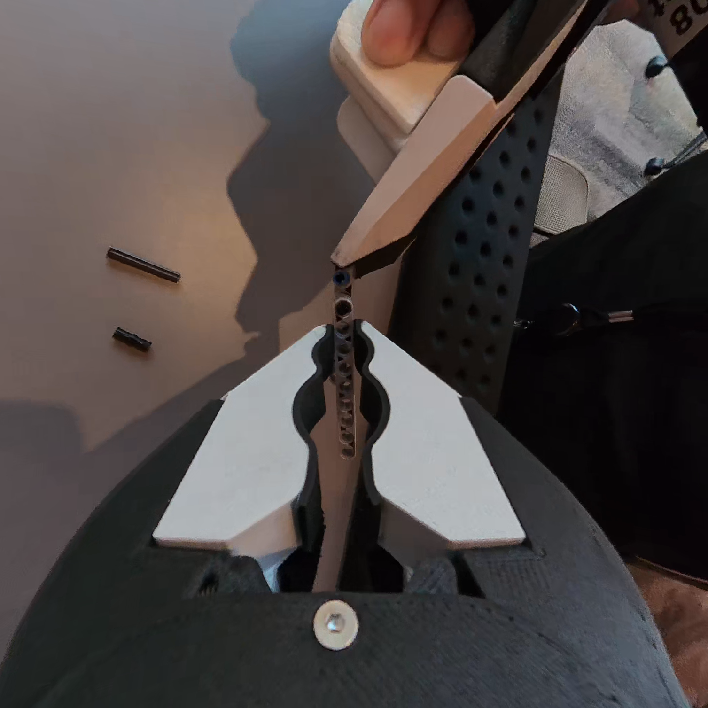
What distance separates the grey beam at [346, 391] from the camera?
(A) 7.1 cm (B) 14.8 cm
(B)
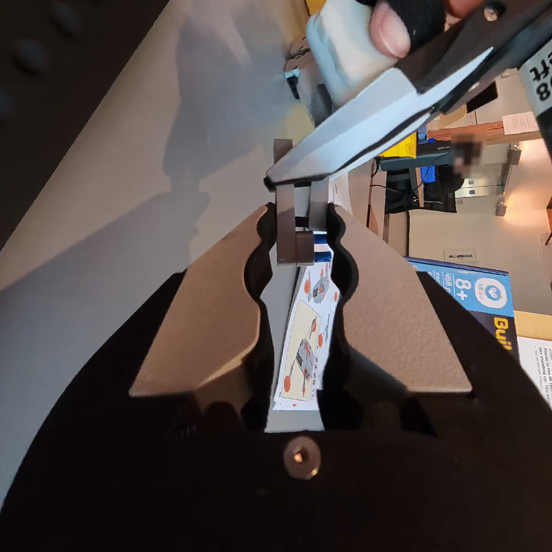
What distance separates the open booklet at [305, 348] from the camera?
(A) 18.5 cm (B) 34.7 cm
(B)
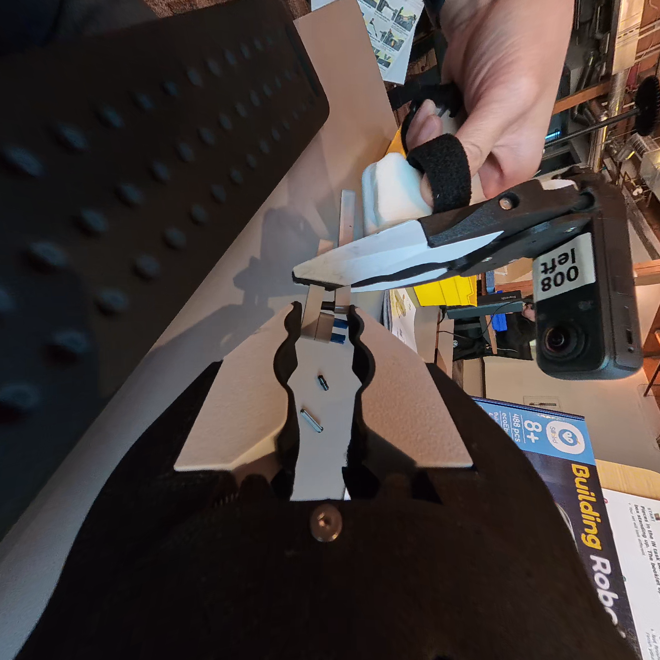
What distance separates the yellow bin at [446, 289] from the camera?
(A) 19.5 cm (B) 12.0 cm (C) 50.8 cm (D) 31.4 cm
(C)
